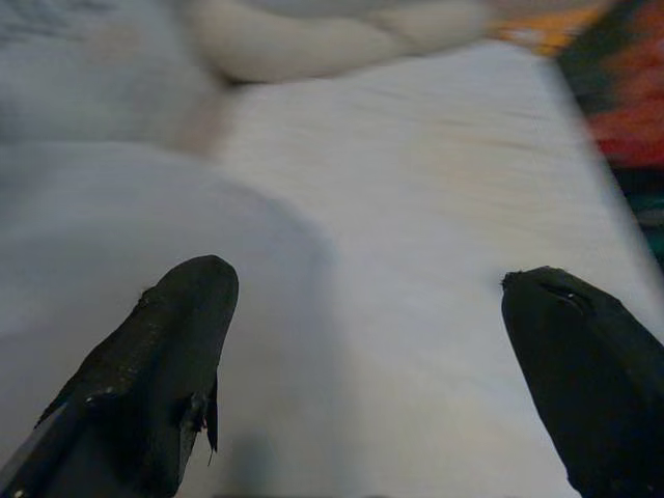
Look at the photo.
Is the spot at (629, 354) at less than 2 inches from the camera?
No
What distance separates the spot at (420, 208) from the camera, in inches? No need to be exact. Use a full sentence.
The spot at (420, 208) is at a depth of 21 inches.
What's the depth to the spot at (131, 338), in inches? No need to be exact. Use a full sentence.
The depth of the spot at (131, 338) is 3 inches.
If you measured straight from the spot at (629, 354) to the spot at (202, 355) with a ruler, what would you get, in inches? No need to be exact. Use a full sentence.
The spot at (629, 354) and the spot at (202, 355) sit about 3 inches from each other.
